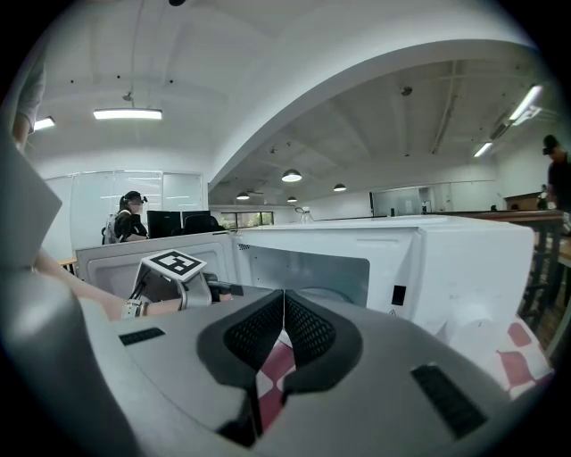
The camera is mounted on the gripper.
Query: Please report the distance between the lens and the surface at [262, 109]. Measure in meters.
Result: 1.35 m.
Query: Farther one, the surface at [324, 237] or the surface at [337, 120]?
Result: The surface at [337, 120].
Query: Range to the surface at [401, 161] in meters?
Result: 3.67 m.
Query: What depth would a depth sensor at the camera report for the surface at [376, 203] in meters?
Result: 5.01 m.
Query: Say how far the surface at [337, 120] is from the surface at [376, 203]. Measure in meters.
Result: 3.81 m.
